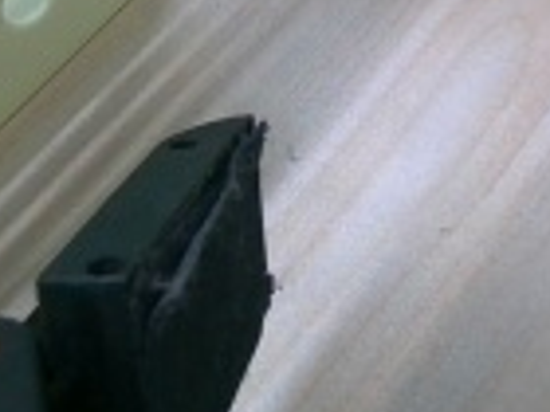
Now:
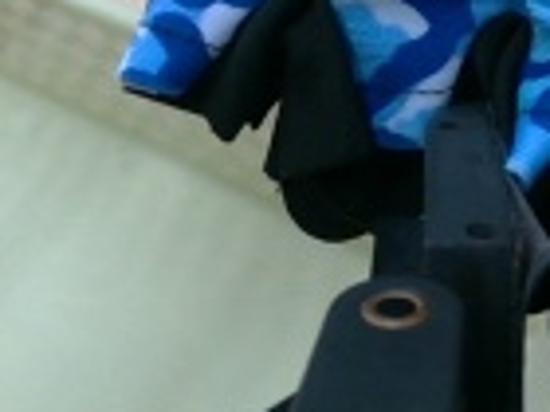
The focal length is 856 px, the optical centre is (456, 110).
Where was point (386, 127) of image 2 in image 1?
moved
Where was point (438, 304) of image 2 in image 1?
on the gripper
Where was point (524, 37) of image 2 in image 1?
moved
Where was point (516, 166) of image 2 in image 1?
moved
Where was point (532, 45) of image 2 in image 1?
moved
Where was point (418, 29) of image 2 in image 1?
moved
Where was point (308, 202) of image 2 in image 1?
on the gripper
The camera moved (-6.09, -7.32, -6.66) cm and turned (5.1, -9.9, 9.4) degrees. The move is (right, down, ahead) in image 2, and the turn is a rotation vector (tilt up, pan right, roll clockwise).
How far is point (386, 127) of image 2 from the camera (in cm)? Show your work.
Same point in image 1: it moved, so can't triangulate
Estimated depth ≈ 9.8 cm
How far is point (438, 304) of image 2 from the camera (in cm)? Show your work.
Same point in image 1: it moves with the camera, so can't triangulate
Estimated depth ≈ 6.6 cm
